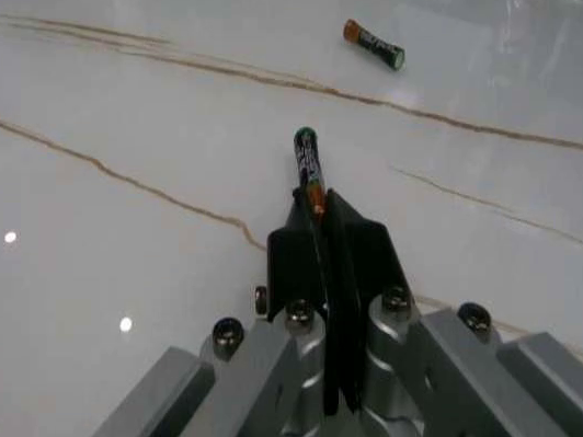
the surface at (434, 20) ↔ the small battery near (308, 164) distance (mm) = 175
the surface at (504, 80) camera depth (mm) = 201
deeper object, the small battery near (308, 164) vs the surface at (434, 20) = surface at (434, 20)
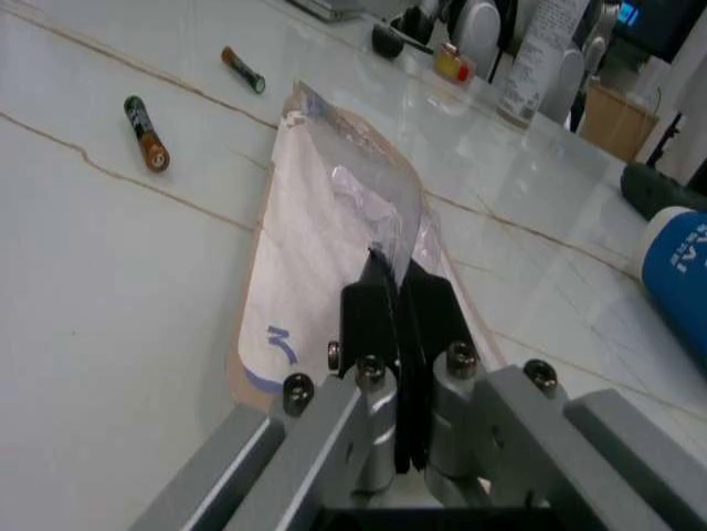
the surface at (561, 195) ↔ the tray near (330, 210) distance (mm) = 307
the tray near (330, 210) camera depth (mm) = 164
deeper object, the surface at (561, 195) vs the surface at (95, 170) = surface at (561, 195)
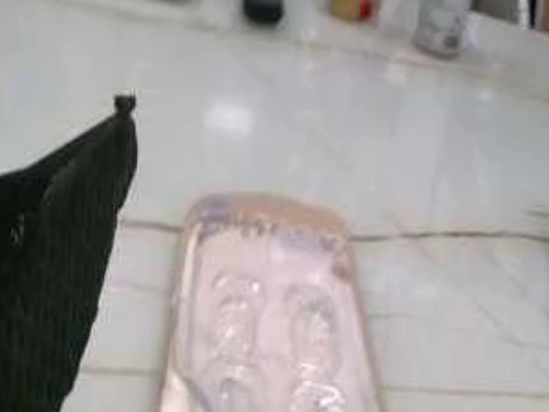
the surface at (350, 409) ↔ the surface at (312, 323) distance (mm) = 48
the surface at (540, 288) camera depth (mm) = 381
deeper object, the surface at (350, 409) vs the surface at (368, 187) = surface at (368, 187)
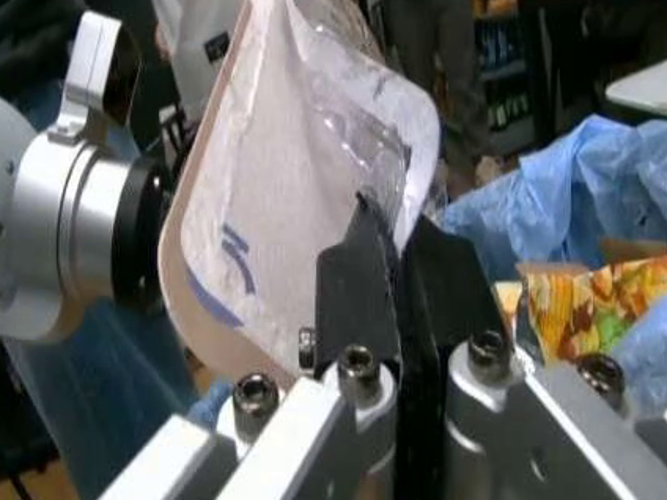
the surface at (416, 242) ↔ the surface at (85, 79) distance (mm) = 250
the surface at (288, 128) camera depth (mm) = 160
deeper object, the surface at (557, 74) vs the surface at (416, 242) = surface at (557, 74)
